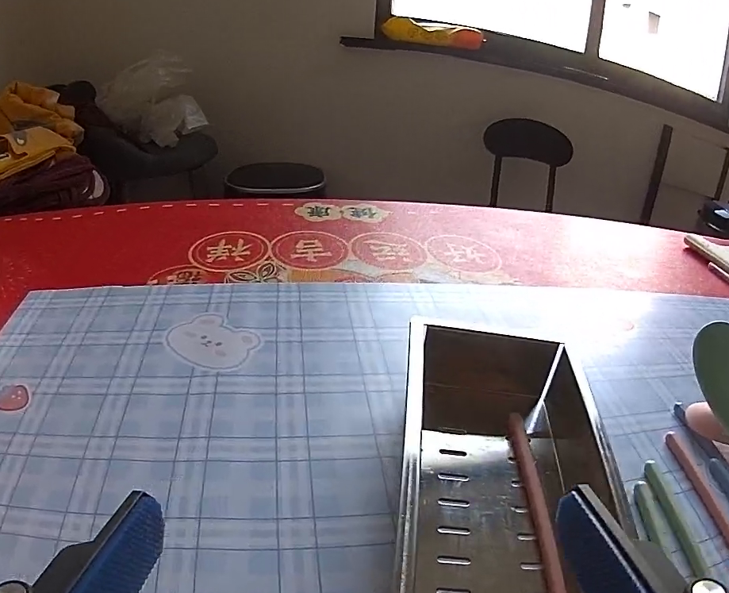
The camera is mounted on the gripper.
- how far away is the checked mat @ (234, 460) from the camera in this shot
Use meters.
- 0.223 m
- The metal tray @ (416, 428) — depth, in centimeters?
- 19.7 cm
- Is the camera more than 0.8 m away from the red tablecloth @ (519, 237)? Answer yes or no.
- no
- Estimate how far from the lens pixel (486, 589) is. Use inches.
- 6.7 in
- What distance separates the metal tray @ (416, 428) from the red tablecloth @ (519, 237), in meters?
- 0.376 m
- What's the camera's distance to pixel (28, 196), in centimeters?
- 58.7 cm
